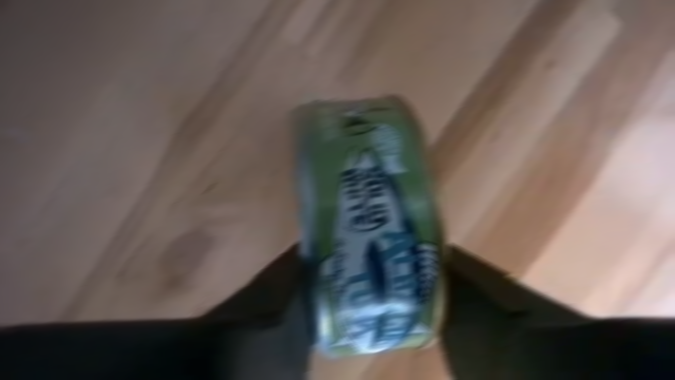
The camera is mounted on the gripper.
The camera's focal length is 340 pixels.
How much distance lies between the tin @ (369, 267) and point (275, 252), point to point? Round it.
9 cm
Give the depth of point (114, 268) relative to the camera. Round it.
15 cm
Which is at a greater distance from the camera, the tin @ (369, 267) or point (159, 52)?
Point (159, 52)
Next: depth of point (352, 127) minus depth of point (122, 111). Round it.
-6 cm
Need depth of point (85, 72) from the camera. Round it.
14 cm
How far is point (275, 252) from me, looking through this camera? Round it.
16 cm
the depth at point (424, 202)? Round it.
8 cm
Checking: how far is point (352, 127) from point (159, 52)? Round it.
11 cm
